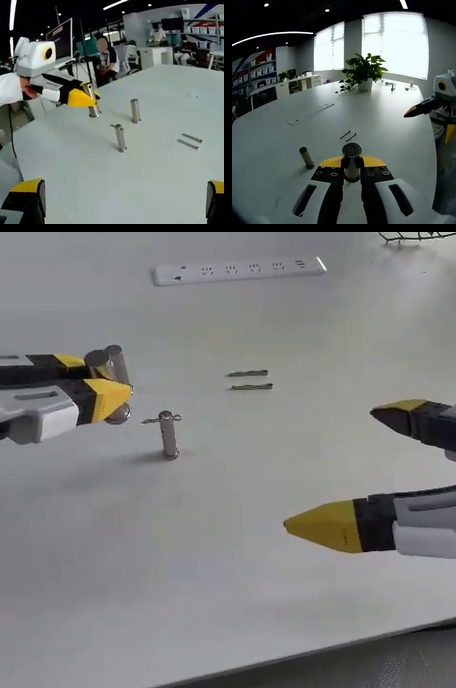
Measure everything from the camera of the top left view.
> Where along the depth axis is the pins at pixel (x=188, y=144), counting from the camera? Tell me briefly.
27.0 cm.
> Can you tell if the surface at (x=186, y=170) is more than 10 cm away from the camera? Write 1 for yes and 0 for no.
1
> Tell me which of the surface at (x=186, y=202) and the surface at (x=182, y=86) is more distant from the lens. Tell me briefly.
the surface at (x=182, y=86)
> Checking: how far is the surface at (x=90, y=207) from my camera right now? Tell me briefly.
18.9 cm or so.
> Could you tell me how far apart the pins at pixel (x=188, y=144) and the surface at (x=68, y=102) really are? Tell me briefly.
About 26.1 cm, straight-line.
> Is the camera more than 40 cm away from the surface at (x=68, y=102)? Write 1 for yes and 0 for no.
0
